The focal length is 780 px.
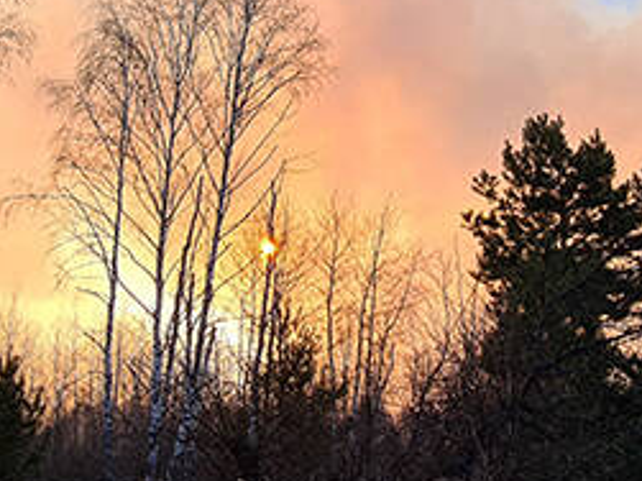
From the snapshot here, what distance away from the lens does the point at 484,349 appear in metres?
6.47

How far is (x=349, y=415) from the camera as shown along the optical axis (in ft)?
21.8

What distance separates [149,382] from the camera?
47.4 ft

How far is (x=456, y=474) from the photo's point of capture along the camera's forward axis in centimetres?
602

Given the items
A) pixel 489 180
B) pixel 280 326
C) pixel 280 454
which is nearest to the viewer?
pixel 280 454

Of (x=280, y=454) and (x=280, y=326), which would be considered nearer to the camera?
(x=280, y=454)

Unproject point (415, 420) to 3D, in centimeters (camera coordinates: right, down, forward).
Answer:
(79, 146, 635)

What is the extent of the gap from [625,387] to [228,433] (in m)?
9.62

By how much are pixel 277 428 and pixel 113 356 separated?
1046cm

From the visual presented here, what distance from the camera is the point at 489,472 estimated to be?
5566mm

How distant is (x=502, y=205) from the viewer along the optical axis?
17425mm

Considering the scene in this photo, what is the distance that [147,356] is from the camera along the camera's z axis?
53.0ft

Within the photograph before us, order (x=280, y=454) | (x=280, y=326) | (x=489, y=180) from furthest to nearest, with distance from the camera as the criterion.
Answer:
(x=489, y=180)
(x=280, y=326)
(x=280, y=454)

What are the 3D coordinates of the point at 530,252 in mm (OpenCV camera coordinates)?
(4086, 229, 14768)

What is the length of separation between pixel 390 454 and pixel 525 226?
1137 centimetres

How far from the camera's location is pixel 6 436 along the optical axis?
1611 cm

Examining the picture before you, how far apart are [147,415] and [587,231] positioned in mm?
9676

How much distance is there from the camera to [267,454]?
19.5 ft

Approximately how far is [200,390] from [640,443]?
995 centimetres

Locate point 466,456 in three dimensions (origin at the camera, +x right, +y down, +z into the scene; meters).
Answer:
(1.15, 1.67, 6.04)

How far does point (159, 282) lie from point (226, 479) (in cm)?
820
